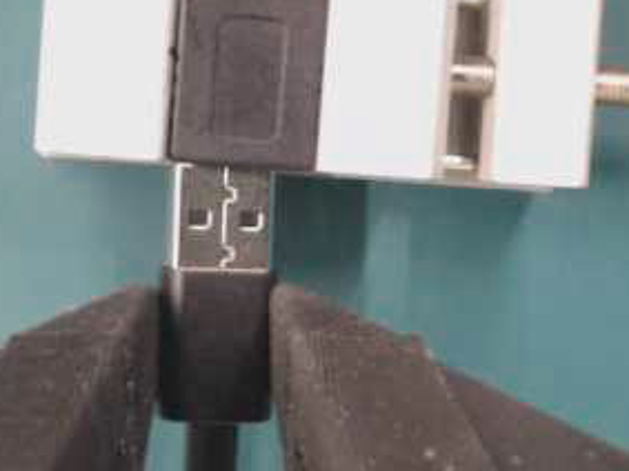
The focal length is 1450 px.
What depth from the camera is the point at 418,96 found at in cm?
16.1

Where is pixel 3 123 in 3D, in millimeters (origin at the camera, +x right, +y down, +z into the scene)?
(-37, -13, 170)

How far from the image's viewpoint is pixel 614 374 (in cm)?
17.9

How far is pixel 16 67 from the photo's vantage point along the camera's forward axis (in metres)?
0.170

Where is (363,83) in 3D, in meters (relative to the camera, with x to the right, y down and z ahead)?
(0.005, -0.017, 0.161)

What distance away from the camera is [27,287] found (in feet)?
0.572

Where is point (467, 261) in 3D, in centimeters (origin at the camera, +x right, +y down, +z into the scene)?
(1.9, 0.3, 17.8)

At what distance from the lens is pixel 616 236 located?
0.179 m

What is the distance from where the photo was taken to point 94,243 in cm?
17.6

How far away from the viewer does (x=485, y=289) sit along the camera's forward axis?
0.584 ft

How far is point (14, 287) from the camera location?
17.4cm

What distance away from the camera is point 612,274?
179 millimetres
